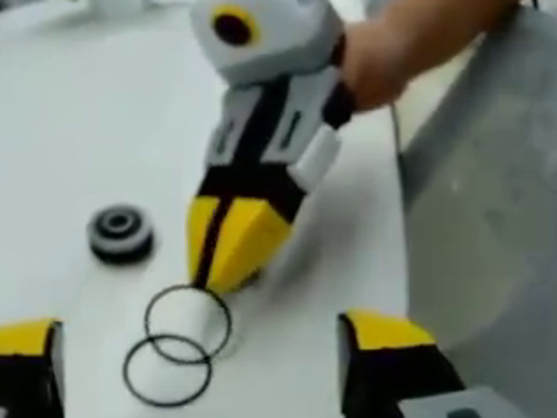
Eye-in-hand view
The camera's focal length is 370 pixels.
Q1. How much farther from the camera is point (368, 234) than point (11, 302) (cm)?
A1. 9.4cm.

Q2. Point (4, 262) is how far from the camera (cm)?
A2. 19.7cm.

Q3. What is the distance between the camera and point (199, 366) (cm)?
A3. 17.7cm.

Q4. Find the distance between point (220, 58) and point (368, 234). Use cm.
A4. 16.0cm.

Q5. Give me the depth of point (0, 51). Use cm.
A5. 52.9cm.

